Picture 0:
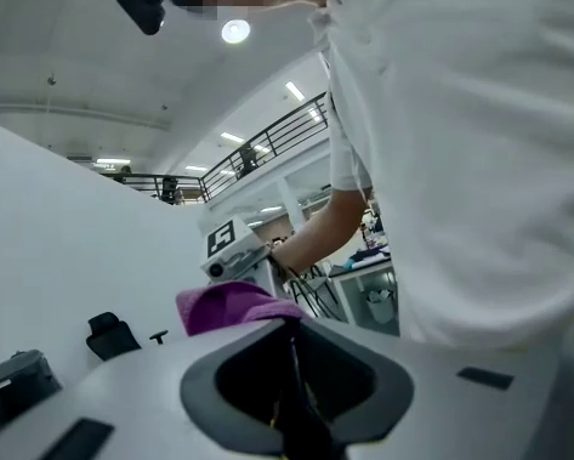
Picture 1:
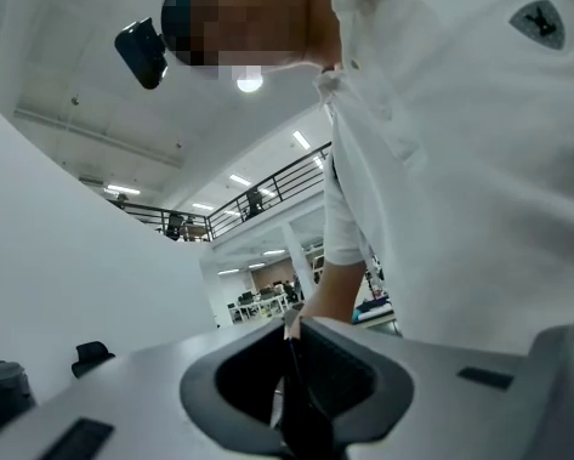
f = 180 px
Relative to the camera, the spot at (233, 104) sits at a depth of 4.38 m.
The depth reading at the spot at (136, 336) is 1.54 m.
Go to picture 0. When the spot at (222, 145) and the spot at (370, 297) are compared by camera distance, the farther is the spot at (222, 145).
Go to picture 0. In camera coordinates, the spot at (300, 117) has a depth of 3.68 m.
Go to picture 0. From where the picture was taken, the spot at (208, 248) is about 0.26 m away.
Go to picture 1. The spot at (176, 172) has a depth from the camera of 5.79 m.
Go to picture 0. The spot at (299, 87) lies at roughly 4.51 m from the camera.
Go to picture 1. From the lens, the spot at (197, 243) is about 4.62 m away.
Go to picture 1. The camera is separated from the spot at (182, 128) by 4.45 m.
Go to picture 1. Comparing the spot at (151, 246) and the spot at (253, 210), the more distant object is the spot at (253, 210).
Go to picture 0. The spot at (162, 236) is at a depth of 2.26 m.
